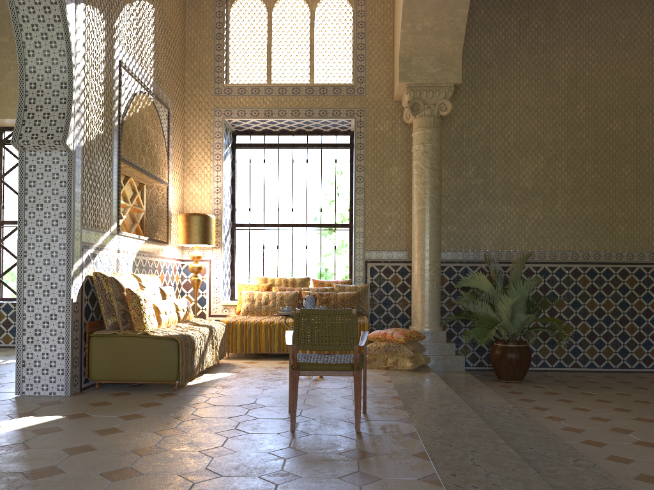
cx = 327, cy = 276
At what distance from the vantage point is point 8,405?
659 centimetres

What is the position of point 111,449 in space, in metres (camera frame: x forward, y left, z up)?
(4.91, 1.87, -1.50)

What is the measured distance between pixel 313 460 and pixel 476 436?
1728 mm

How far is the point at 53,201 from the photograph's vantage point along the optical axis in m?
7.15

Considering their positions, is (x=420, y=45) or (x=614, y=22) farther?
(x=614, y=22)

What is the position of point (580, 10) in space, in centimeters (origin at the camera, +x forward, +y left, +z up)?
(1196, -535, 563)

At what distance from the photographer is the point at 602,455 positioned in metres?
6.06

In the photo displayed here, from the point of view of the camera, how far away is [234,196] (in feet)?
42.9

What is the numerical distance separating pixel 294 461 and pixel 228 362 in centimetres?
582

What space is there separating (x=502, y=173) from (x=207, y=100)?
6489mm

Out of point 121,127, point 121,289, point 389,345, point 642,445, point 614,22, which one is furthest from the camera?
point 614,22

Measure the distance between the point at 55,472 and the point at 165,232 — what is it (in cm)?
718

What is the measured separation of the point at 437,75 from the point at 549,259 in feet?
14.7

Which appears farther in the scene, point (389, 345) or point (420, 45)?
point (420, 45)

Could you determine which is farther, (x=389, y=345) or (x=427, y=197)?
(x=427, y=197)

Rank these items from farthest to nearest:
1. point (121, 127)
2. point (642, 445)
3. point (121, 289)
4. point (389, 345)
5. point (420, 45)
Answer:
1. point (420, 45)
2. point (389, 345)
3. point (121, 127)
4. point (121, 289)
5. point (642, 445)

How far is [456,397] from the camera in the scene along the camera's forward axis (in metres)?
7.28

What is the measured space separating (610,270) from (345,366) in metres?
8.47

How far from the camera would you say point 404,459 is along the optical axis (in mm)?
4703

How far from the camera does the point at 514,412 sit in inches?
286

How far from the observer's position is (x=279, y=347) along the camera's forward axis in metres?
10.7

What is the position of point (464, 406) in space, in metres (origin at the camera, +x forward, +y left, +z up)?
(6.79, -1.65, -1.56)

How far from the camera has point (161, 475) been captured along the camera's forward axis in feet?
13.9
